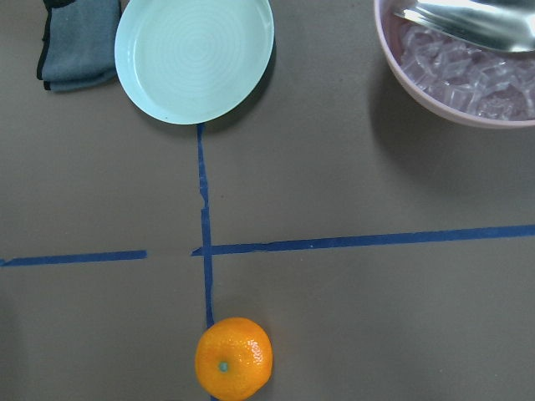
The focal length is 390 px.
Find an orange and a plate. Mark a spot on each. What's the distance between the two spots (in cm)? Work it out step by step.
Orange: pixel (235, 354), depth ≈ 34.8 cm
Plate: pixel (192, 58), depth ≈ 43.7 cm
Gap in the image plane ≈ 30.5 cm
Depth gap = 43.7 - 34.8 = 8.9 cm
Total distance = sqrt(gap in the image plane^2 + depth gap^2) = sqrt(30.5^2 + 8.9^2) = 31.8 cm
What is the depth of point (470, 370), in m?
0.355
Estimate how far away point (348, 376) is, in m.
0.378
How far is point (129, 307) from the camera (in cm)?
43.7
